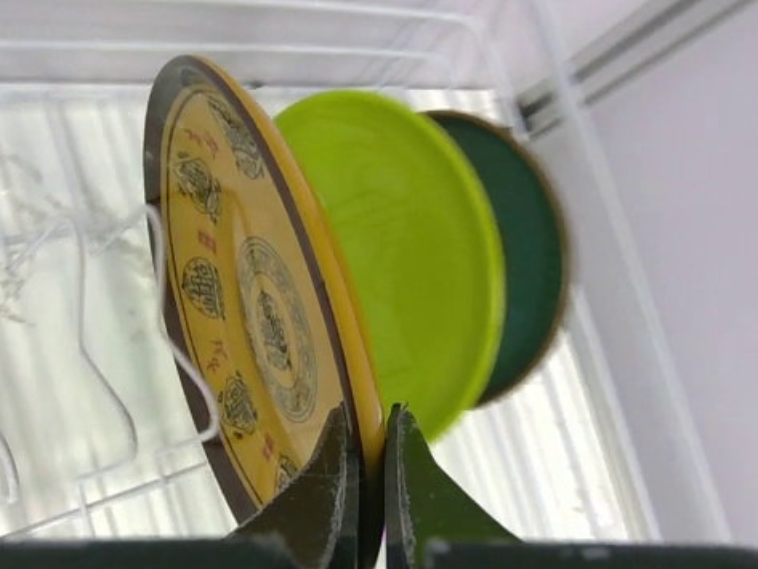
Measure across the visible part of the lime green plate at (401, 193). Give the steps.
Real size ≈ 12.3 cm
Edges: (355, 91), (474, 403)
Apparent size = sqrt((474 - 355)^2 + (403 - 91)^2) = 334 px
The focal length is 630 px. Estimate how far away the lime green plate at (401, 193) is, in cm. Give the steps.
Depth = focal length * real size / apparent size = 630 * 12.3 / 334 = 23.2 cm
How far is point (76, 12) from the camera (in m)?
0.250
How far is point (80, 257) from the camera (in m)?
0.279
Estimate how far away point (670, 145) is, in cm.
42.3
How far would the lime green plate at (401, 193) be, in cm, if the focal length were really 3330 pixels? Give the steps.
Depth = focal length * real size / apparent size = 3330 * 12.3 / 334 = 122.6 cm
